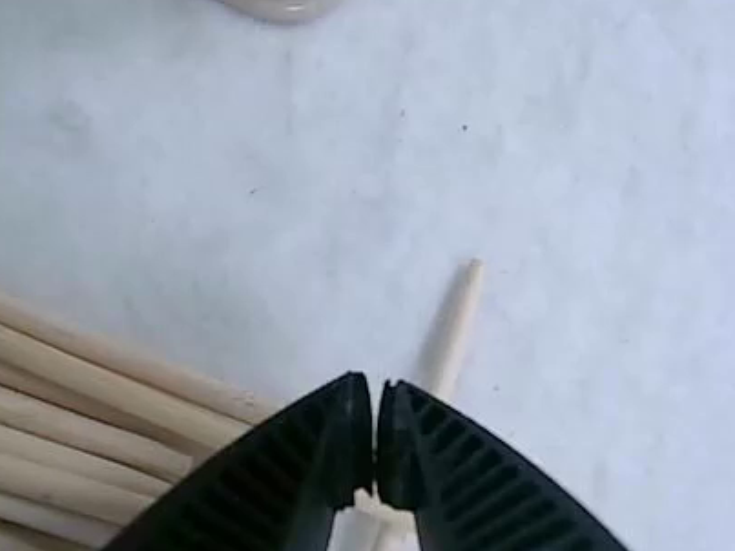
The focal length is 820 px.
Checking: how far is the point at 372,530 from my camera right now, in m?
Around 0.163 metres.

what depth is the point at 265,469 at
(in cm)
It's about 11.1 centimetres away.

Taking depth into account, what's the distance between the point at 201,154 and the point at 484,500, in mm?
Close to 104 millimetres.

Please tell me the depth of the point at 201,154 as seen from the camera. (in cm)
The camera is 17.6 centimetres from the point at 201,154.

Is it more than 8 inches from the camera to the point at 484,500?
No.

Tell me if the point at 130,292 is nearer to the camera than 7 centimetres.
No.

